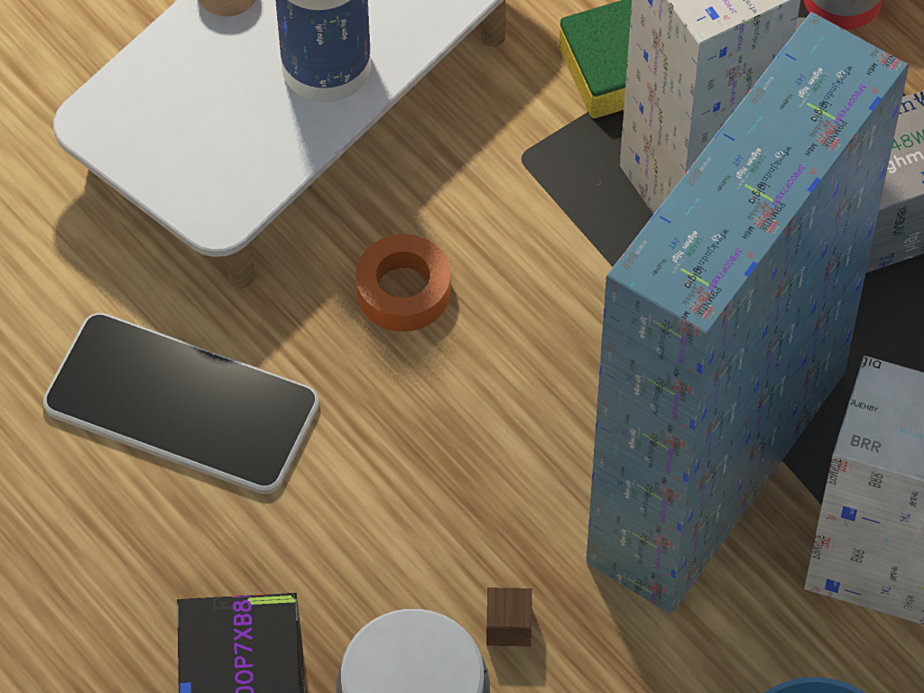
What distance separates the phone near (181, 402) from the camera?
184 centimeters

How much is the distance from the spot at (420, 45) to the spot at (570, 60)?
11 centimeters

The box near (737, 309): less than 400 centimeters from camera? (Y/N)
Y

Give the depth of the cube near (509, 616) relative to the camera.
176 centimeters

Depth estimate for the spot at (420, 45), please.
190 centimeters

